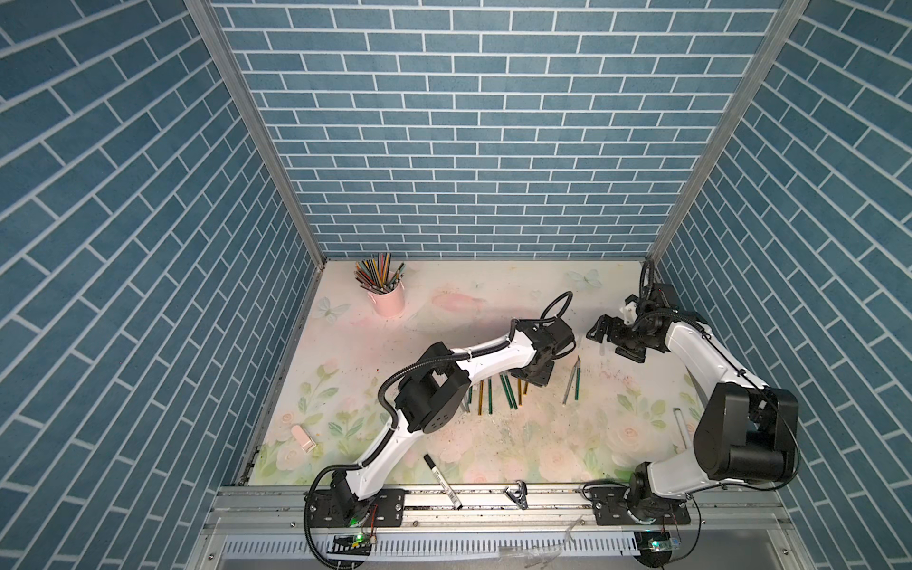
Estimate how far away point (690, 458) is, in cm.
53.6
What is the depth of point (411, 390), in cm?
58.3
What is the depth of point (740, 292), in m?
0.872
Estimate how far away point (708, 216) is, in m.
0.996
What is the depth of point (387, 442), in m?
0.599
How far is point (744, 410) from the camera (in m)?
0.448
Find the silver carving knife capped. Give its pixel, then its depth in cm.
(566, 395), 91.9 cm
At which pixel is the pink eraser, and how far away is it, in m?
(306, 442), 0.815 m
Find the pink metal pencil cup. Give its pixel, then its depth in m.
(391, 304), 1.024 m
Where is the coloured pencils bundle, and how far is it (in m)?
(373, 272), 1.000 m
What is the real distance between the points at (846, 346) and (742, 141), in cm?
53.2
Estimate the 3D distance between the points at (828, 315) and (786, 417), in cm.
35.4
